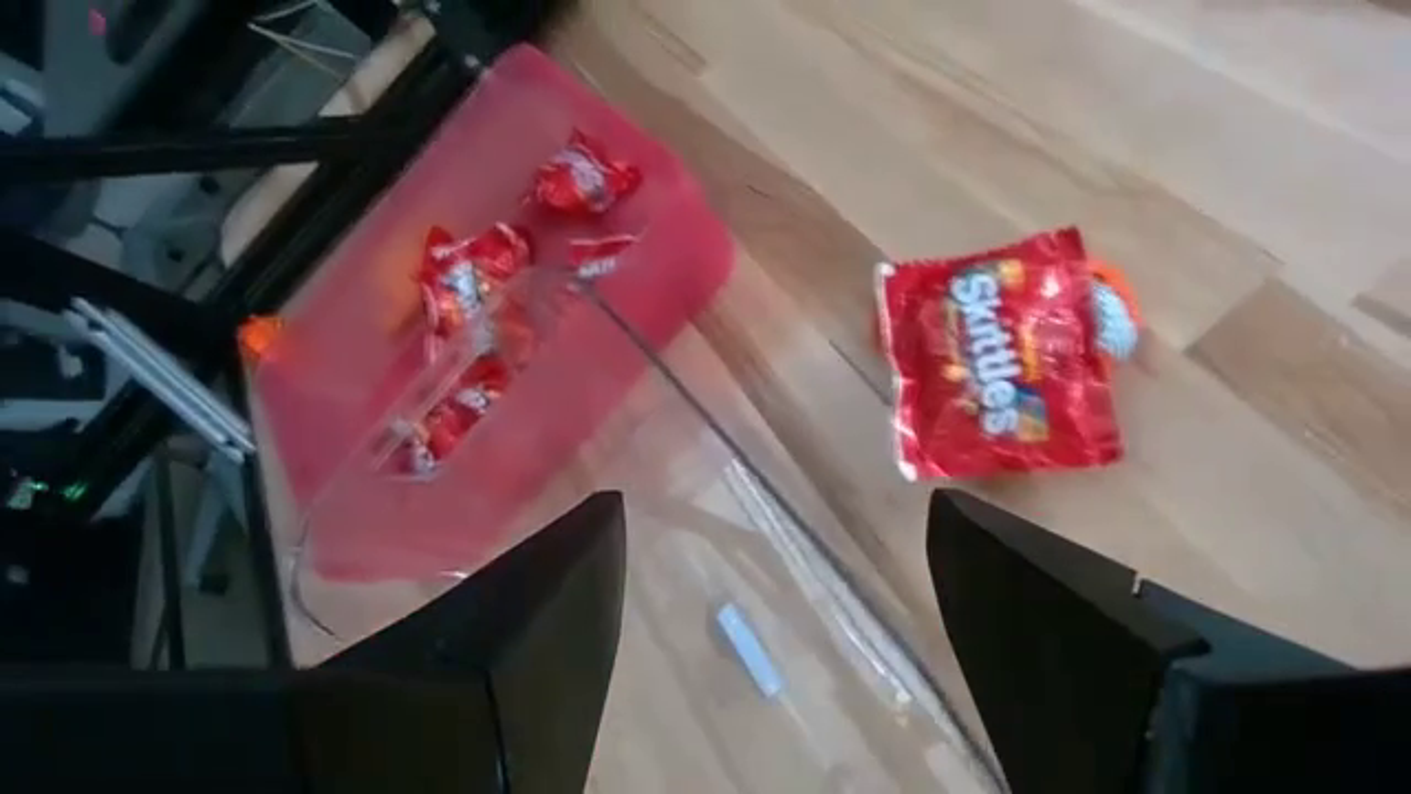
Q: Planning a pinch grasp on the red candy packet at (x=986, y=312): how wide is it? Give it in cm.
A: 6.7
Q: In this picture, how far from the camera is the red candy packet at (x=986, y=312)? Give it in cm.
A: 25.1
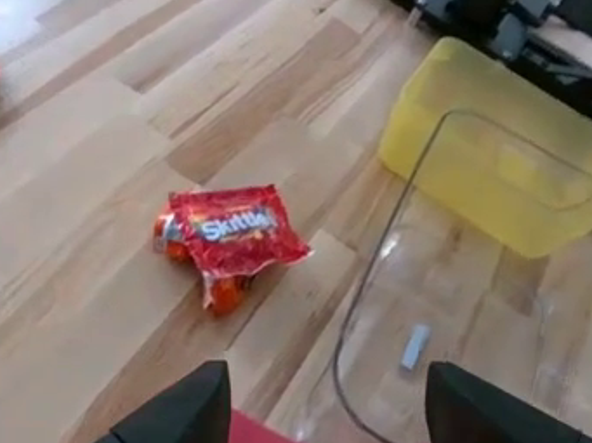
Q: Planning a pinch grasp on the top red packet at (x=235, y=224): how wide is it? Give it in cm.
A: 7.5
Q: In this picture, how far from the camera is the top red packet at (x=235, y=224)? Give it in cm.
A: 36.9
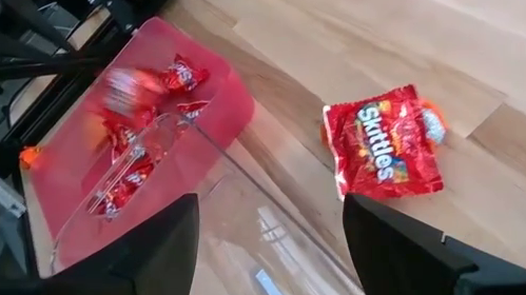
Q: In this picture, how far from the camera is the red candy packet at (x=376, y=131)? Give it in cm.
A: 25.9
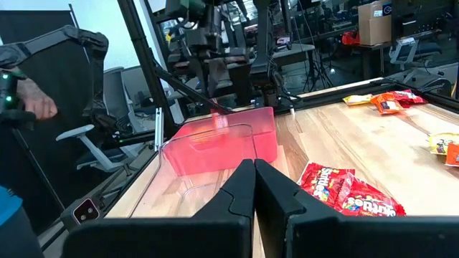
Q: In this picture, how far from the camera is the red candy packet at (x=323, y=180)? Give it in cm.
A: 33.5
